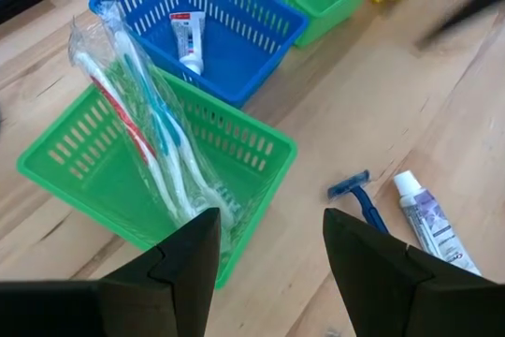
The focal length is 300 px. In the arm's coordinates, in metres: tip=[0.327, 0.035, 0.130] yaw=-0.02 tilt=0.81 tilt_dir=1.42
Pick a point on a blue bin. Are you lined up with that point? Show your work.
Blue bin: pixel (253, 27)
Spot straight below the gripper: (237, 273)
Error right in the picture ~ 0.009 m
Error up in the picture ~ 0.225 m
Picture right, in the arm's axes = (cos(yaw), sin(yaw)) = (cos(-0.02), sin(-0.02)) = (1.000, -0.020)
Picture up, in the arm's axes = (-sin(yaw), cos(yaw)) = (0.020, 1.000)
Move = error right * picture right + error up * picture up = 0.009 * (1.000, -0.020) + 0.225 * (0.020, 1.000) = (0.013, 0.225) m
Goal = tip + move = (0.327, 0.035) + (0.013, 0.225) = (0.340, 0.260) m
Length of the move = sqrt(0.013**2 + 0.225**2) = 0.225 m
Lined up (within 0.02 m)? 0.225 >= 0.02, so no
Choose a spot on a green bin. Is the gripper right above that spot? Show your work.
Green bin: pixel (77, 160)
Spot straight below the gripper: (237, 273)
Error right in the picture ~ -0.125 m
Error up in the picture ~ 0.077 m
Picture right, in the arm's axes = (cos(yaw), sin(yaw)) = (cos(-0.02), sin(-0.02)) = (1.000, -0.020)
Picture up, in the arm's axes = (-sin(yaw), cos(yaw)) = (0.020, 1.000)
Move = error right * picture right + error up * picture up = -0.125 * (1.000, -0.020) + 0.077 * (0.020, 1.000) = (-0.123, 0.080) m
Goal = tip + move = (0.327, 0.035) + (-0.123, 0.080) = (0.204, 0.115) m
Length of the move = sqrt((-0.123)**2 + 0.080**2) = 0.147 m
Lined up (within 0.02 m)? 0.147 >= 0.02, so no
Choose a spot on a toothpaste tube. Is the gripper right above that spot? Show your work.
Toothpaste tube: pixel (425, 216)
Spot straight below the gripper: (237, 273)
Error right in the picture ~ 0.150 m
Error up in the picture ~ 0.043 m
Picture right, in the arm's axes = (cos(yaw), sin(yaw)) = (cos(-0.02), sin(-0.02)) = (1.000, -0.020)
Picture up, in the arm's axes = (-sin(yaw), cos(yaw)) = (0.020, 1.000)
Move = error right * picture right + error up * picture up = 0.150 * (1.000, -0.020) + 0.043 * (0.020, 1.000) = (0.151, 0.040) m
Goal = tip + move = (0.327, 0.035) + (0.151, 0.040) = (0.478, 0.075) m
Length of the move = sqrt(0.151**2 + 0.040**2) = 0.156 m
Lined up (within 0.02 m)? 0.156 >= 0.02, so no
